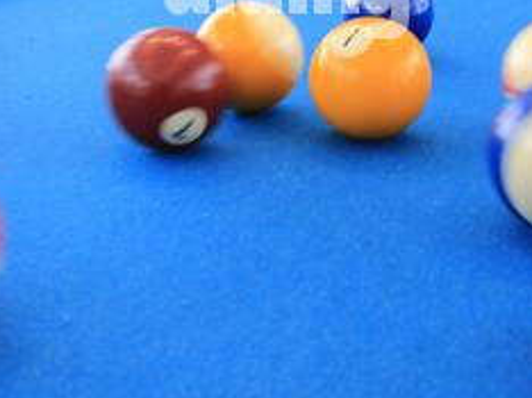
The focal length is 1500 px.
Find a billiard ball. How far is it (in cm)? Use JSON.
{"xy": [167, 87], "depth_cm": 69.7}
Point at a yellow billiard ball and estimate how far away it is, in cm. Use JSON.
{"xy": [371, 78], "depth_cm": 70.5}
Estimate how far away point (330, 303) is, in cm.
63.5
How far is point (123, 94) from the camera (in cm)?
70.1
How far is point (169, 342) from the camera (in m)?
0.62
